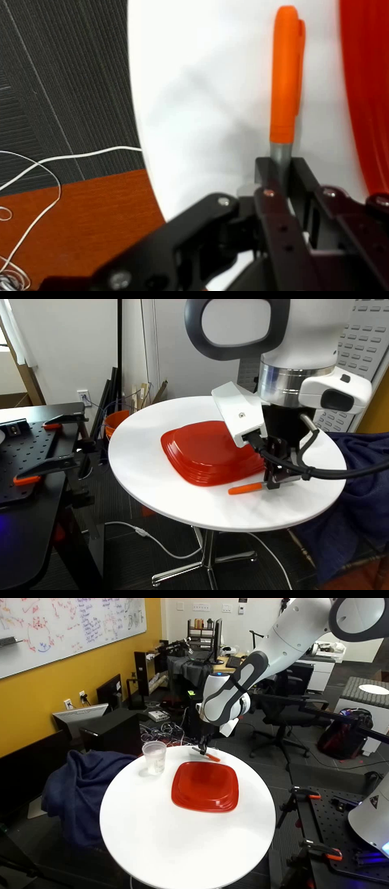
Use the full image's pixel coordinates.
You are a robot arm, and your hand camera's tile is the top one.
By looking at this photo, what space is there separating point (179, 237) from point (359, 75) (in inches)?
4.95

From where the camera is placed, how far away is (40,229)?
3.880ft

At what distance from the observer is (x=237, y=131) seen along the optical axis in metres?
0.185

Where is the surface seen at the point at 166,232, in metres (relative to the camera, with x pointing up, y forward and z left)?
(-0.028, 0.103, 0.009)

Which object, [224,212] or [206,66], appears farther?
[206,66]

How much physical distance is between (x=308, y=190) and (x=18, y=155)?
109.9cm

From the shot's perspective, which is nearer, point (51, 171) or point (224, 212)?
point (224, 212)

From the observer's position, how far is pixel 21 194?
3.678ft

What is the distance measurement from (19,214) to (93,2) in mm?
759

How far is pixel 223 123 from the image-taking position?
0.184 metres

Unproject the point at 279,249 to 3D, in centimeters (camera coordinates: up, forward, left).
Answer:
(-2.8, 8.7, -2.3)

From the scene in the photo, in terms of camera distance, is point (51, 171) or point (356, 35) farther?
point (51, 171)

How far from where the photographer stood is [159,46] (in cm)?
16.8

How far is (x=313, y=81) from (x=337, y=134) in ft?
0.118

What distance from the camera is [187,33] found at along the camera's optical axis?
164mm

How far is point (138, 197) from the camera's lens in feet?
3.614

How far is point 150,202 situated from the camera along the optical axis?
1.108 meters
